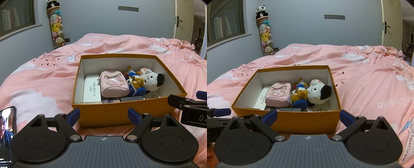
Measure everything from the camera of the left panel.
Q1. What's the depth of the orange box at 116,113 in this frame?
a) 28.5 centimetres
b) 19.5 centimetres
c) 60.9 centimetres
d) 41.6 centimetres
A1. b

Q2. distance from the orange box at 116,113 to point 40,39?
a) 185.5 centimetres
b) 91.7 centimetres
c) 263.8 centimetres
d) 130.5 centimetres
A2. a

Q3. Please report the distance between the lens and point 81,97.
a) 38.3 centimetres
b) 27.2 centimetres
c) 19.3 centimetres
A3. b

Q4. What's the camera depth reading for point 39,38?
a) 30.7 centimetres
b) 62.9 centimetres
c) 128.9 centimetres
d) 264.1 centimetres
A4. c

